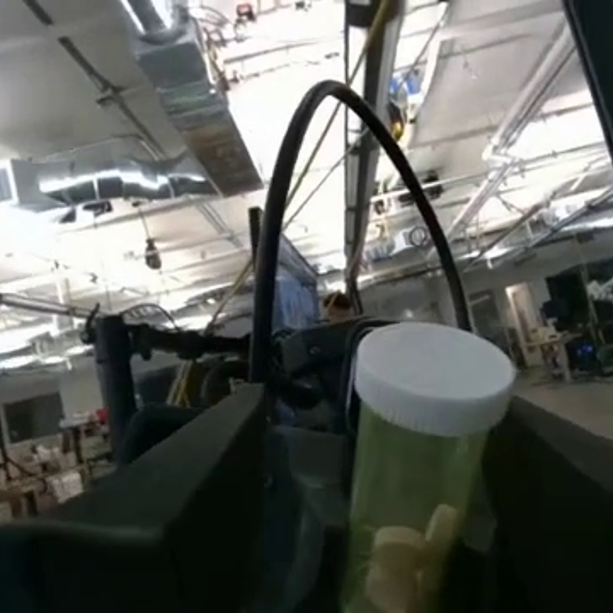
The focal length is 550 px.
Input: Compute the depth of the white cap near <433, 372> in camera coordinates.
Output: About 9.0 centimeters
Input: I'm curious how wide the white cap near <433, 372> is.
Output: About 2.4 centimeters
